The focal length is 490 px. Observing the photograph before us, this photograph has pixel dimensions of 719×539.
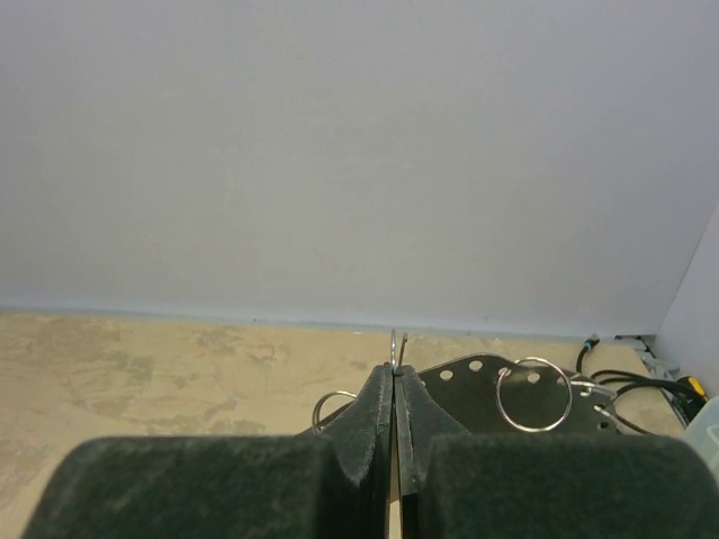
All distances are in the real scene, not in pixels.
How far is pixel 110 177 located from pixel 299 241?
25.2cm

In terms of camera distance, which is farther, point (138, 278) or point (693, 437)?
point (138, 278)

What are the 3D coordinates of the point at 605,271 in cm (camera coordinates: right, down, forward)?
(35.7, 0.3, 67.7)

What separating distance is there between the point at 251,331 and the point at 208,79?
13.07 inches

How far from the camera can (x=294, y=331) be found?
70.8 cm

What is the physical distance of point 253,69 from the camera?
0.576 metres

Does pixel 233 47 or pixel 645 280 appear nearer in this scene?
pixel 233 47

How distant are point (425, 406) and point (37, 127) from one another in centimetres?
69.2

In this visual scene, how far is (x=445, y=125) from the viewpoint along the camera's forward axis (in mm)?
592

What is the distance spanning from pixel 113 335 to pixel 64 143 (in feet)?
0.831

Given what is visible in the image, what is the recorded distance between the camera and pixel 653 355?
2.326 feet

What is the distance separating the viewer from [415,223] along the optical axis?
0.659 m

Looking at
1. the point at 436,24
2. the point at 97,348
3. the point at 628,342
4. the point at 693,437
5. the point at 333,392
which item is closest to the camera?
the point at 693,437

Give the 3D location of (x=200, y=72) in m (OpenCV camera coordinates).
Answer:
(-0.182, -0.228, 0.582)

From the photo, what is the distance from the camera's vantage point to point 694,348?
0.642 meters

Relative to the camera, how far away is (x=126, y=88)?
59.7cm

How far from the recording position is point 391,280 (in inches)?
27.74

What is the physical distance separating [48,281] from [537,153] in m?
0.703

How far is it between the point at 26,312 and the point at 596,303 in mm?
826

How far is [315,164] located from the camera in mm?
627

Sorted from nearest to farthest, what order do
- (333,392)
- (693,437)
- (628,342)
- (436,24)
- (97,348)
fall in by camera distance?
(693,437), (436,24), (333,392), (97,348), (628,342)

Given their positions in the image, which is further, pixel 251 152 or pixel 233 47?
pixel 251 152

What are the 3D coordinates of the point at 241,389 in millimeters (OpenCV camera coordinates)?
(-142, 146, 604)
